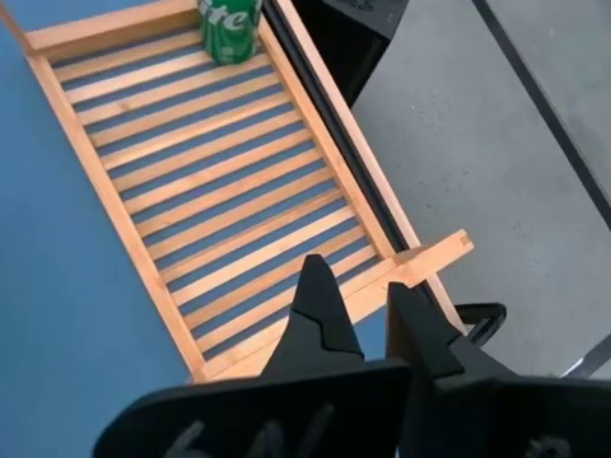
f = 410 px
Measured from the camera, the closer of the point at 172,353 and the point at 353,88 is the point at 172,353.
Measured from the camera, the point at 397,246 is 48 cm away.
As far as I can tell, the point at 70,60 is 46 cm from the camera.
Relative to the camera, the point at 336,258 sits at a depth of 48 cm.
The distance from the camera to the point at 237,263 is 45 cm.
From the point at 172,353 to the point at 237,263 it is 11 cm.
The depth of the point at 78,50 is 46 cm.
